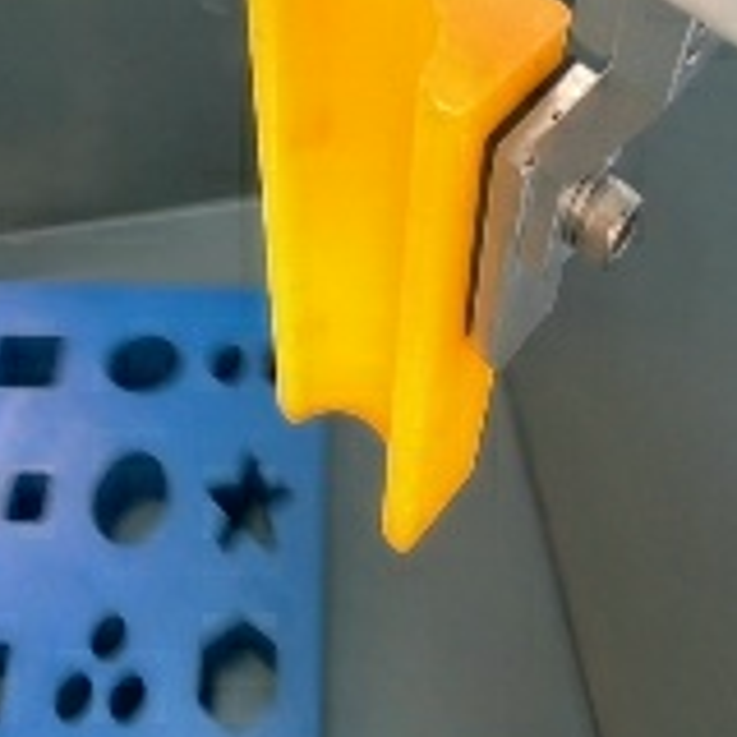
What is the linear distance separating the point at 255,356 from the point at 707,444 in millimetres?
262

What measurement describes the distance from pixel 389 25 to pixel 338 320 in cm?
5.8

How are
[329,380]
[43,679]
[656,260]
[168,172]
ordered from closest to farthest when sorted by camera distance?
[329,380], [43,679], [656,260], [168,172]

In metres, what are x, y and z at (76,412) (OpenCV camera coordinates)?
(-0.171, 0.019, 0.420)

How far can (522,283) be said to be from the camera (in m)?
0.12

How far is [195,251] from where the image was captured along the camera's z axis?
0.54 m

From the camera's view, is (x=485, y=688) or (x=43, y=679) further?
(x=485, y=688)

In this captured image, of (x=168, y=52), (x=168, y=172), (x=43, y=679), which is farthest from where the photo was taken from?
(x=168, y=172)

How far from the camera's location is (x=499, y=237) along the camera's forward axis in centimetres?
10.9

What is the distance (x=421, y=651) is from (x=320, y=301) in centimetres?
29.6

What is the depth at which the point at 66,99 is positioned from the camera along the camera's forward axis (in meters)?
0.49

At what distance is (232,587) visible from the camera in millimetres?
383

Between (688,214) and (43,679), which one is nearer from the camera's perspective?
(43,679)

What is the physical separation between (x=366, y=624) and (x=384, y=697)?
0.03 meters

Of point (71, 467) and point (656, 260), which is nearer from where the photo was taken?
point (71, 467)

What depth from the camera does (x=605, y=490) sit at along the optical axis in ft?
1.41

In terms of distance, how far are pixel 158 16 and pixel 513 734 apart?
0.40m

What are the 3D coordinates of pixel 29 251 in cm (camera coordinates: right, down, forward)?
(-24.9, -6.5, 52.6)

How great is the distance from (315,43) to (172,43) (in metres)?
0.39

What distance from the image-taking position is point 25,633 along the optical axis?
36.7cm

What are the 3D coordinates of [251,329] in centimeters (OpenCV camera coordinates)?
(-7.3, -1.8, 44.9)

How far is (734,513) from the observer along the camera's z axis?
0.37 metres

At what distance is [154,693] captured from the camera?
0.36 m
